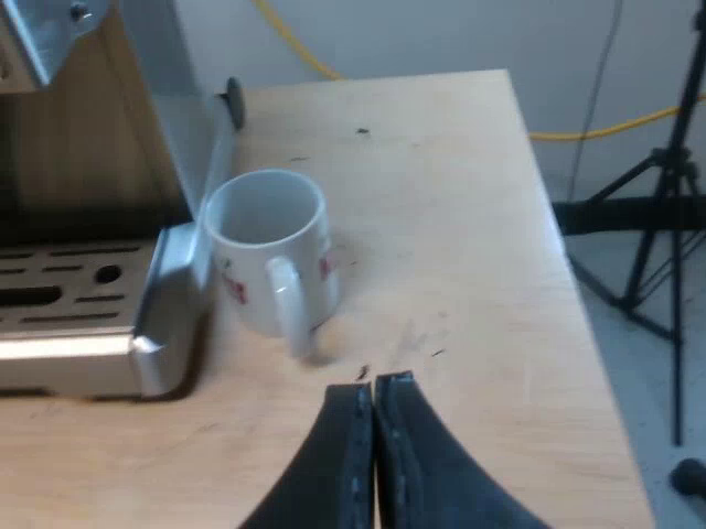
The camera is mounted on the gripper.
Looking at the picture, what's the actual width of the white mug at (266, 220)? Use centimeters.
7.8 cm
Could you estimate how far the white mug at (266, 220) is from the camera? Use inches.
19.8 in
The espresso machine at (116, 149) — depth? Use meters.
0.471 m
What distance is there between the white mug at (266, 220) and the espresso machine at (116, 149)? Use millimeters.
114 mm
